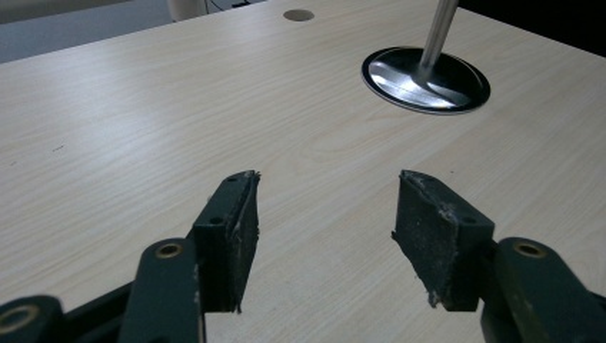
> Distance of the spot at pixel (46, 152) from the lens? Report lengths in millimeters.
264 mm
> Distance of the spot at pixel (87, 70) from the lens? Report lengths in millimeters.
354 mm
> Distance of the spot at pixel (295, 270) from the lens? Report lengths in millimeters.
201 mm
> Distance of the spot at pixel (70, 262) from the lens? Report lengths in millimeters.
198 mm
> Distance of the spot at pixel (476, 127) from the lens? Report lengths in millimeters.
315 mm
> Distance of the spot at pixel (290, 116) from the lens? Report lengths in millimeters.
313 mm
